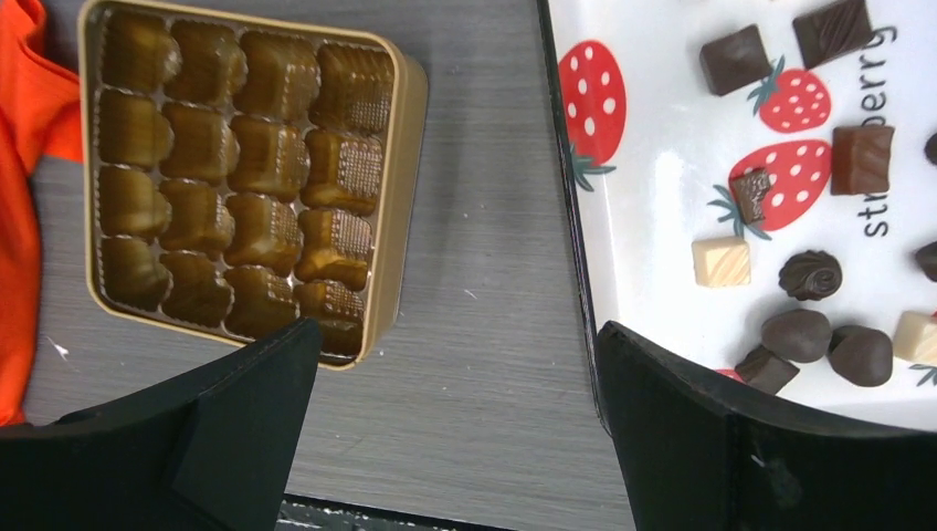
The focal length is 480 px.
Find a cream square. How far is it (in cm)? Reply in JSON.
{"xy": [720, 254], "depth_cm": 26.3}
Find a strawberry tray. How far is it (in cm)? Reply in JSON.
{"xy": [659, 138], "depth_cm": 26.8}
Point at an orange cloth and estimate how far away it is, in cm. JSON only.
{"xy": [40, 111], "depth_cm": 31.0}
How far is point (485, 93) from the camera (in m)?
0.281
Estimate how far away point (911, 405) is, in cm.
27.7
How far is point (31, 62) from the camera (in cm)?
29.0
